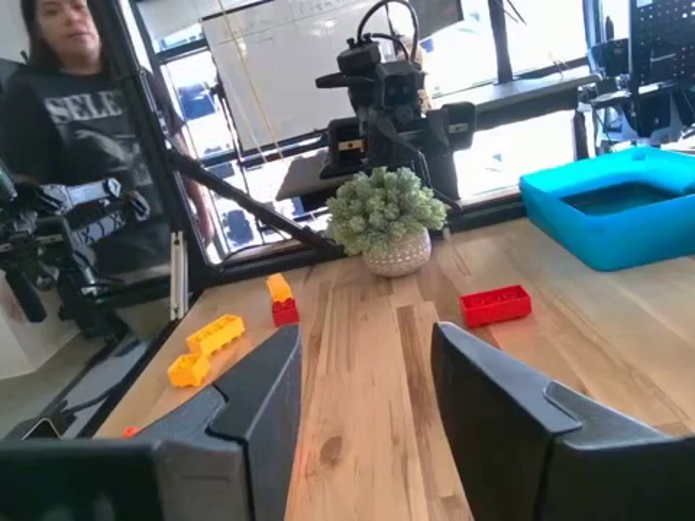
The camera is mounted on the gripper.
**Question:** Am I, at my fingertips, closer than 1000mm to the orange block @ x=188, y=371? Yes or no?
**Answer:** Yes

